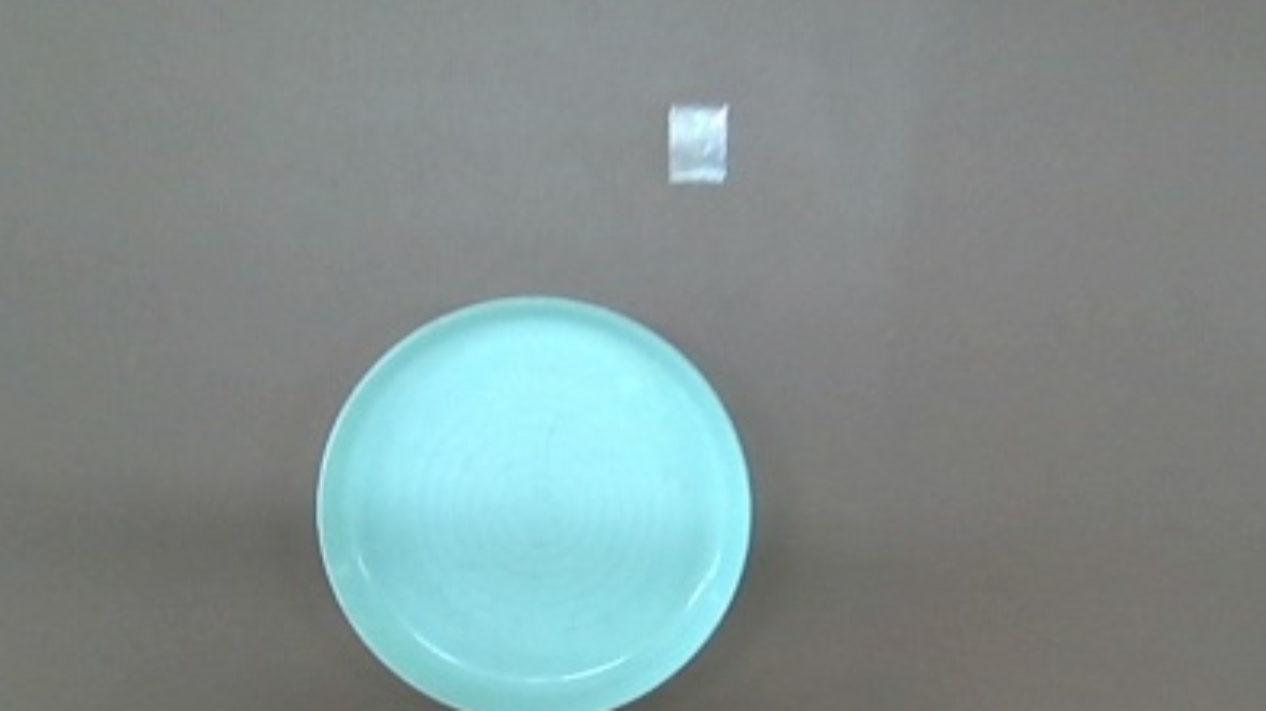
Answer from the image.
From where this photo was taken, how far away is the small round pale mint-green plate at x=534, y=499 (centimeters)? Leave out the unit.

54.9

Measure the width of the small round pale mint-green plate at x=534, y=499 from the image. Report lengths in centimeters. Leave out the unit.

18.5

